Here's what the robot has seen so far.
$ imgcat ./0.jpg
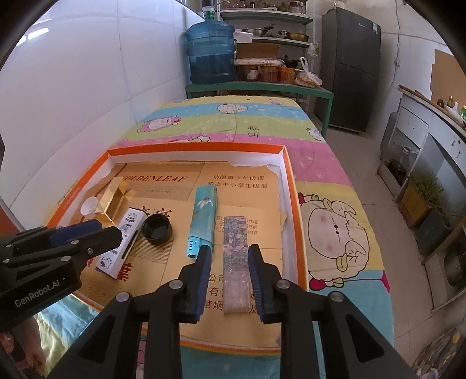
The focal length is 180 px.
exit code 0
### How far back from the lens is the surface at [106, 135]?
About 34.6cm.

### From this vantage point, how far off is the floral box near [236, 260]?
About 13.1cm.

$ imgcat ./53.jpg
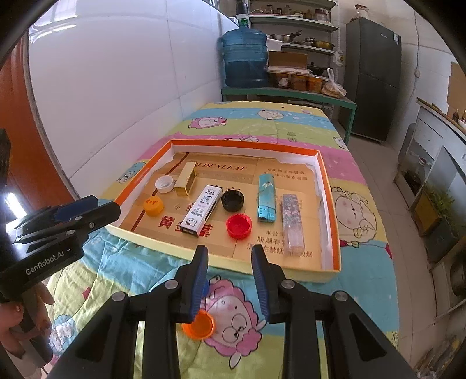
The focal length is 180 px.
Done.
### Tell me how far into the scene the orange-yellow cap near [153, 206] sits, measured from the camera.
About 24.1cm.

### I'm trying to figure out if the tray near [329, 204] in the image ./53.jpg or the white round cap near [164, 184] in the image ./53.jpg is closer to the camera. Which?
The tray.

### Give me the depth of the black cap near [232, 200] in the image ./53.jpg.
About 24.4cm.

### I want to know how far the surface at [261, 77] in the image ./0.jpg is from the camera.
About 79.7cm.

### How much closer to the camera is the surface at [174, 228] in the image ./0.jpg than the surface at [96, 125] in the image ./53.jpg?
7.2cm.

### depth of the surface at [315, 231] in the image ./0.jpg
About 16.9cm.

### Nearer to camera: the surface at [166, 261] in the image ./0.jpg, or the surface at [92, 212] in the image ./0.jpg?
The surface at [166, 261] in the image ./0.jpg.

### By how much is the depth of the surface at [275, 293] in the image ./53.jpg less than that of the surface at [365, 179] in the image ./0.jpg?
96.2cm.

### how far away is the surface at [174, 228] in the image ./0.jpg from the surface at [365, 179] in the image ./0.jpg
About 136.8cm.

